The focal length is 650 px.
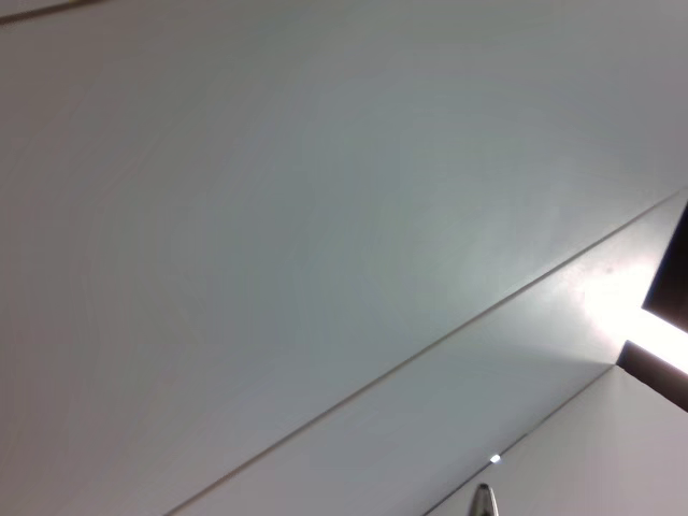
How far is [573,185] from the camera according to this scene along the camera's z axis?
0.71 m

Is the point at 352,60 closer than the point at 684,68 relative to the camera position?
Yes

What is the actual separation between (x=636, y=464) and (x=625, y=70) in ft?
2.14

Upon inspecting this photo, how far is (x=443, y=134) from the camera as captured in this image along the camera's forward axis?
0.52m

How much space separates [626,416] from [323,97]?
2.957 feet

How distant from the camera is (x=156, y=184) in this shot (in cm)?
38.4

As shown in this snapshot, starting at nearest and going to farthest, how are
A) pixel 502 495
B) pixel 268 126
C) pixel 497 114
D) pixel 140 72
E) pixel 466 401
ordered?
pixel 140 72, pixel 268 126, pixel 497 114, pixel 466 401, pixel 502 495

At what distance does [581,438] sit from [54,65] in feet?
3.24

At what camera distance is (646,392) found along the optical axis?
3.702 ft

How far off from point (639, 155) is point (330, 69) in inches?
19.87

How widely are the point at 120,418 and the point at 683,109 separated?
0.71 m

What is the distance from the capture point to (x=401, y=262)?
0.58 m

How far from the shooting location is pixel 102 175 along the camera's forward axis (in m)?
0.36

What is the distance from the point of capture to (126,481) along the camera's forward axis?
497mm

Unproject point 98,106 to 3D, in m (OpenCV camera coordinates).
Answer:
(-0.123, -0.080, 0.342)

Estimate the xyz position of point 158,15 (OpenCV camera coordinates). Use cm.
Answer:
(-9.1, -12.6, 33.8)

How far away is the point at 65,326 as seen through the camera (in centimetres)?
39.5

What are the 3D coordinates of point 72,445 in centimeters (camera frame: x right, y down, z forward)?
(-17.8, 12.4, 44.4)

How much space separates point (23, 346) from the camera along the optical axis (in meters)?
0.39

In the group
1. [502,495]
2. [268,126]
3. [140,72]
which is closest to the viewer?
[140,72]

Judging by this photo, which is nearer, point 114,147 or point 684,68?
point 114,147

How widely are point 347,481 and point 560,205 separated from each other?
1.267 feet

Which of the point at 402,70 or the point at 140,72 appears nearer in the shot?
the point at 140,72
